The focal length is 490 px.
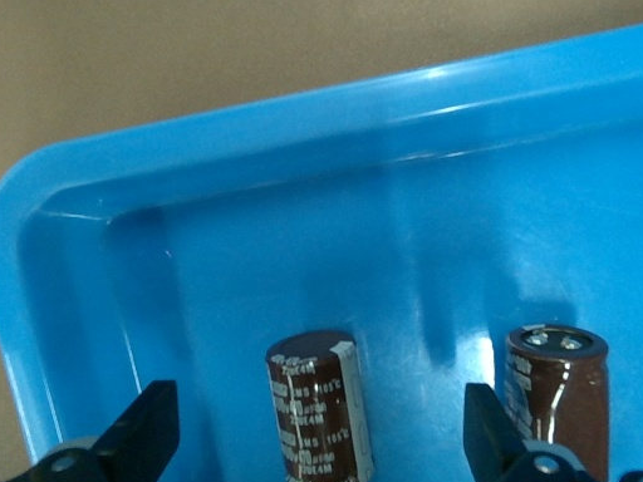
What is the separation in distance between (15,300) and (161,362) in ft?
0.172

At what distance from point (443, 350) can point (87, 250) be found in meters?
0.128

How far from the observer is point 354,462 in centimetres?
15.2

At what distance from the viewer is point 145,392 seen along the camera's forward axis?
0.473 ft

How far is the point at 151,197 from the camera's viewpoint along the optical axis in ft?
0.546

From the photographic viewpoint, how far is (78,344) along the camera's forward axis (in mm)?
170

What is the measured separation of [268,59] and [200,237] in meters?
0.066

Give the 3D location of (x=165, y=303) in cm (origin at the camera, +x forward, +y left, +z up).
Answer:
(18.1, 5.6, -2.2)

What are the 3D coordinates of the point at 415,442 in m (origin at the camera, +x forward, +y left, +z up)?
(0.176, -0.034, -0.073)

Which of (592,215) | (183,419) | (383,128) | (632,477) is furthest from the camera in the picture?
(183,419)

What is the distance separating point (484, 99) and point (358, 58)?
5.1cm

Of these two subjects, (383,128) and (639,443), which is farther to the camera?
(639,443)

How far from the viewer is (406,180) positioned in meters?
0.161

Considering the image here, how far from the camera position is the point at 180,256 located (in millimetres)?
177

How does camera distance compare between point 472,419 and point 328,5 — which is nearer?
point 472,419

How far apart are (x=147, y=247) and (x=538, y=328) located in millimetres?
139

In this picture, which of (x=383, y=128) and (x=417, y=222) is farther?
(x=417, y=222)

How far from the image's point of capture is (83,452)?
11.4 centimetres

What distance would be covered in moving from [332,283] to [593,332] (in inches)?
3.59

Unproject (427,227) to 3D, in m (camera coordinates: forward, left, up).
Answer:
(0.163, -0.036, 0.005)

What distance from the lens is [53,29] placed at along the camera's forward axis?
0.571 feet

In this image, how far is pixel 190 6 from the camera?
166 mm

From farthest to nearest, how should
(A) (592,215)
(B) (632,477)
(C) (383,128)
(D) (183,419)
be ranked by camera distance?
(D) (183,419), (A) (592,215), (C) (383,128), (B) (632,477)
